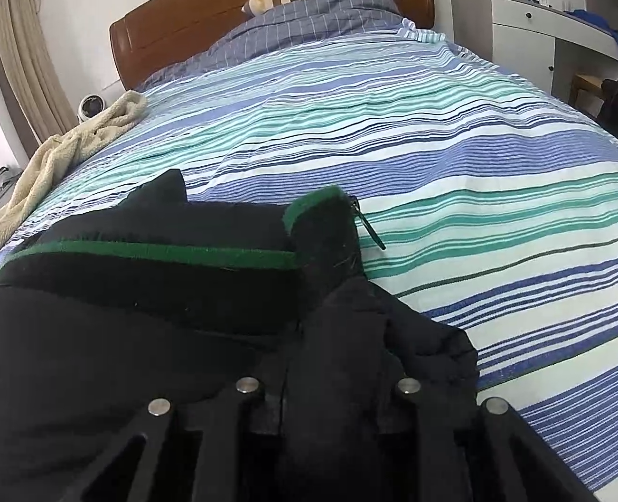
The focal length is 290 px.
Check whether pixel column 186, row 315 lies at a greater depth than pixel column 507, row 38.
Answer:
no
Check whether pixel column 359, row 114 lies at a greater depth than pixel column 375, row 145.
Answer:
yes
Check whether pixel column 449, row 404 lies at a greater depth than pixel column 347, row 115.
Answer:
no
